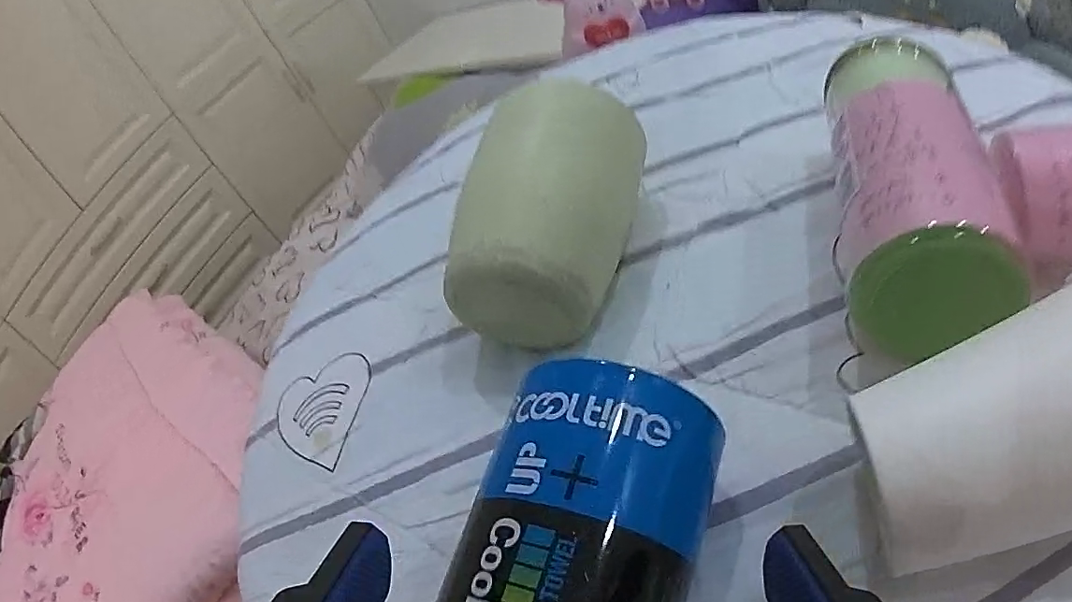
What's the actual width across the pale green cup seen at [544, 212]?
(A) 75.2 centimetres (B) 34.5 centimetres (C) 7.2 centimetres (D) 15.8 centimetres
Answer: C
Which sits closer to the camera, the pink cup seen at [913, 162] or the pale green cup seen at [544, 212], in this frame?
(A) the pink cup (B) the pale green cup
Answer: A
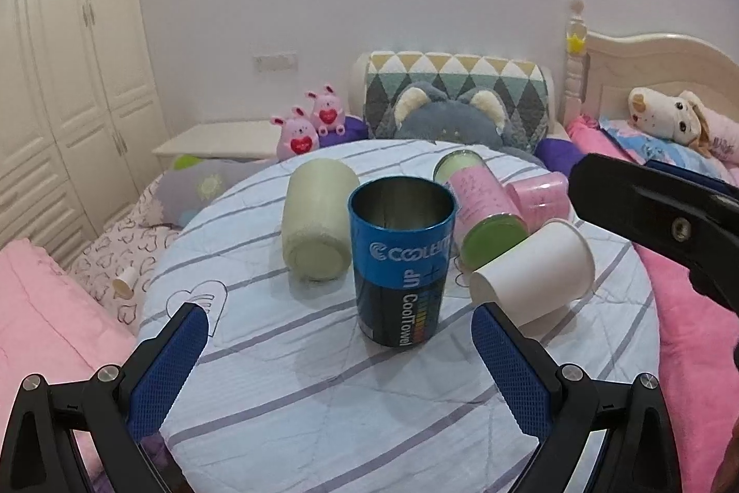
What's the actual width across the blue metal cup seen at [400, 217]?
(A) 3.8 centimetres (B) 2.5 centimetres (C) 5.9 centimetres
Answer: C
